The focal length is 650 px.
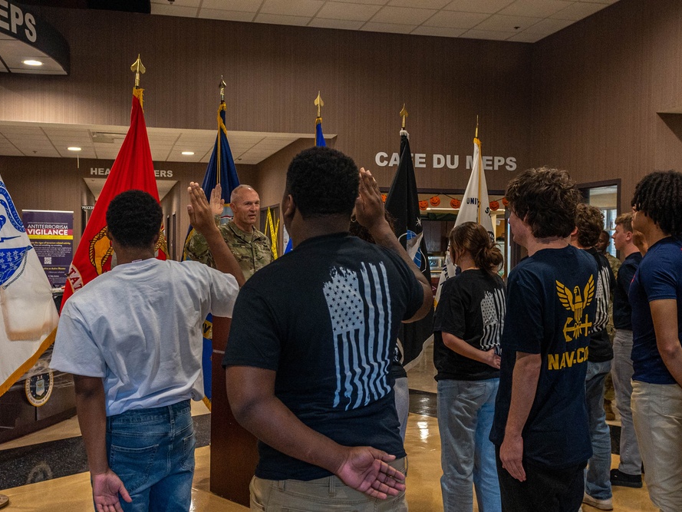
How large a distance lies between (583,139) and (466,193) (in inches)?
64.9

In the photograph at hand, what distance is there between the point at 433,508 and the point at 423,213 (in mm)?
5273

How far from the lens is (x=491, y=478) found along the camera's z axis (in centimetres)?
291

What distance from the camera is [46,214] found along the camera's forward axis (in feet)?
30.5

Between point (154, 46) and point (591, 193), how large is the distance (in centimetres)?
464

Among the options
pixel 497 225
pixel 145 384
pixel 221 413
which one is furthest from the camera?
pixel 497 225

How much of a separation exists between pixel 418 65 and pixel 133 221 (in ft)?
18.8

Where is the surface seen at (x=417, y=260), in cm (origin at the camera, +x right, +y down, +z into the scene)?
(49, 3, 417)

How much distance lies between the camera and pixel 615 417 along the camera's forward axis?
5.55m

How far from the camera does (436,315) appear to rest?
114 inches

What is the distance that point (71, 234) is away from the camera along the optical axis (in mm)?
9589

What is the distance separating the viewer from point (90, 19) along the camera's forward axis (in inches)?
242

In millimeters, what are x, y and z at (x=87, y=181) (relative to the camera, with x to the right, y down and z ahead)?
(-4392, -1287, 11229)

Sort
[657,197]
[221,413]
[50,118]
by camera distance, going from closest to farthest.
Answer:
[657,197] → [221,413] → [50,118]

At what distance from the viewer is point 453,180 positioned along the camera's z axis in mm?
7170

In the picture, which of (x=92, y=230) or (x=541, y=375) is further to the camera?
(x=92, y=230)

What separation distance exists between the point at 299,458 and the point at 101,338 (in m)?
0.79

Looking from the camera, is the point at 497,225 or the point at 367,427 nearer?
the point at 367,427

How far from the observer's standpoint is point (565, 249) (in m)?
2.00

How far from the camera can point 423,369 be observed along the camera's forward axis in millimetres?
7814

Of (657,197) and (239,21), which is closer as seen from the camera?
(657,197)

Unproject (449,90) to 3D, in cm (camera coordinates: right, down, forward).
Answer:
(119, -180, 715)

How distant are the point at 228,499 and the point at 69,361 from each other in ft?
7.13
